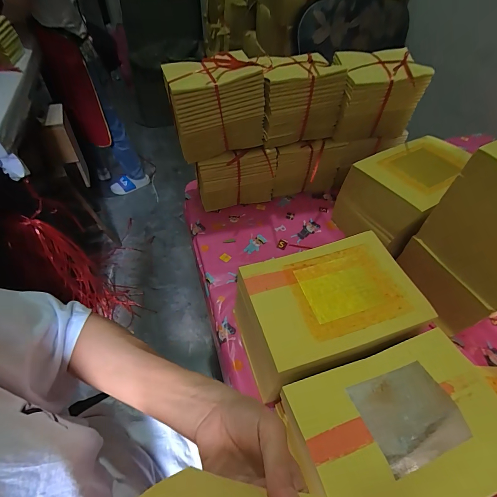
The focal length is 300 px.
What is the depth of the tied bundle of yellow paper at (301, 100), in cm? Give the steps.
Edge pixels: (302, 54), (302, 141)
Real size ≈ 17.6 cm
Apparent size = 141 - 54 = 87 px
Distance from the camera = focal length * real size / apparent size = 300 * 17.6 / 87 = 60.7 cm
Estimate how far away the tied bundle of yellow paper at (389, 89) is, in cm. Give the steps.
Edge pixels: (347, 73), (434, 73)
Real size ≈ 18.5 cm
Apparent size = 434 - 347 = 87 px
Distance from the camera = focal length * real size / apparent size = 300 * 18.5 / 87 = 63.8 cm
